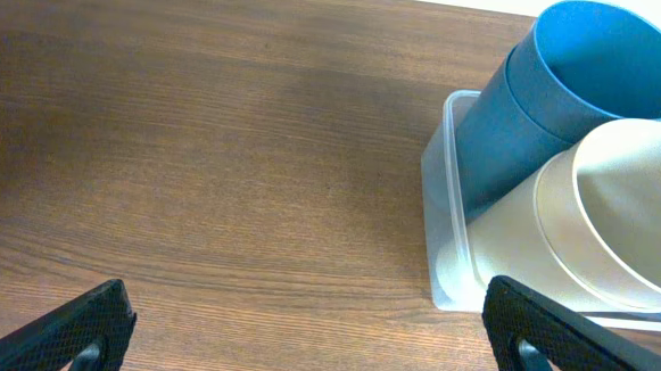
- How far should the end effector advance along its axis to be level with the blue cup @ (592, 59)?
- Around 19.3cm to go.
- You're looking through the wrist camera. How would you move to aim straight at the blue cup @ (592, 59)?
- Go 19.7cm to the right and 2.7cm up.
